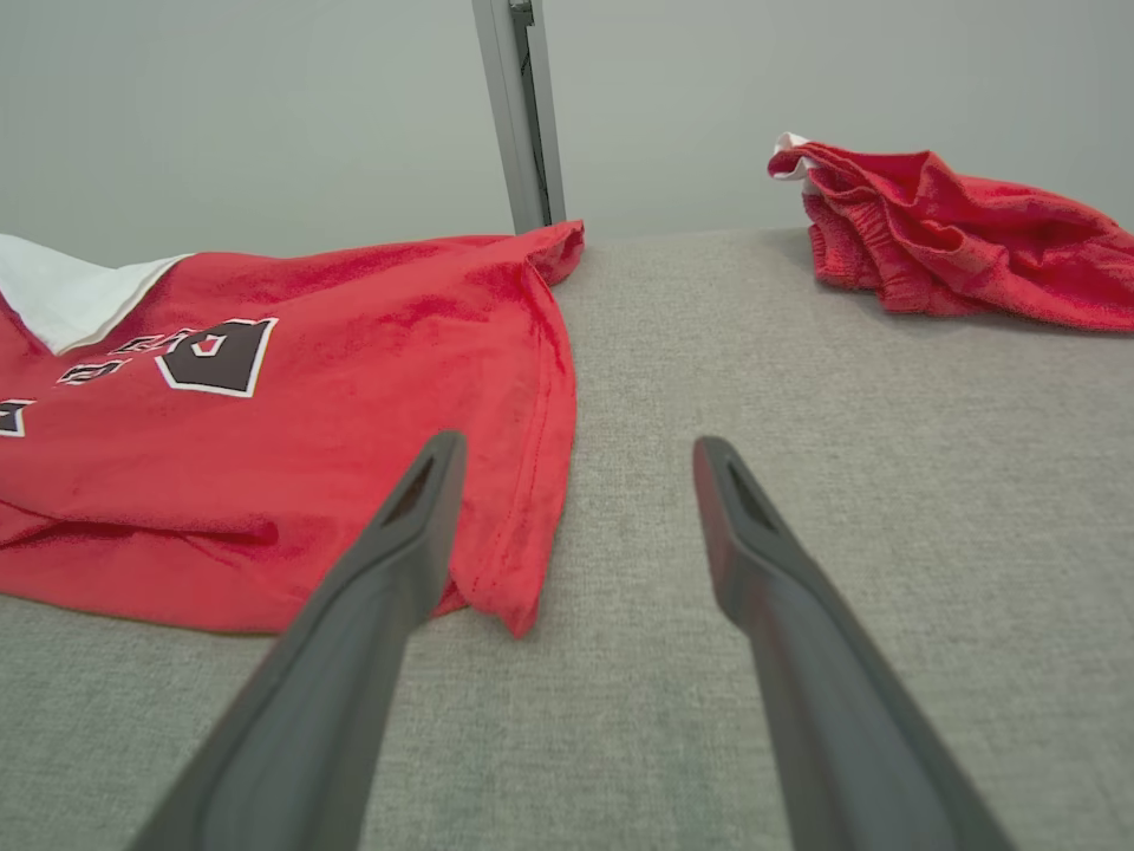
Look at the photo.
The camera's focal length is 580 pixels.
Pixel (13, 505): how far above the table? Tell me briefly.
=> It's 1.7 cm up.
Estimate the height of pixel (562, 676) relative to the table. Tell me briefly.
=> It's 0.0 cm up.
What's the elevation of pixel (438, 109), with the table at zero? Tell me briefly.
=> It's 1.5 cm up.
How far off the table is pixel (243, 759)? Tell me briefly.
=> Its height is 9.4 cm.
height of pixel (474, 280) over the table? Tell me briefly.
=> It's 1.9 cm up.
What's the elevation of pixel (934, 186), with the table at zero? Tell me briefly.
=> Its height is 5.5 cm.
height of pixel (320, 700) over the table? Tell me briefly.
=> It's 9.1 cm up.
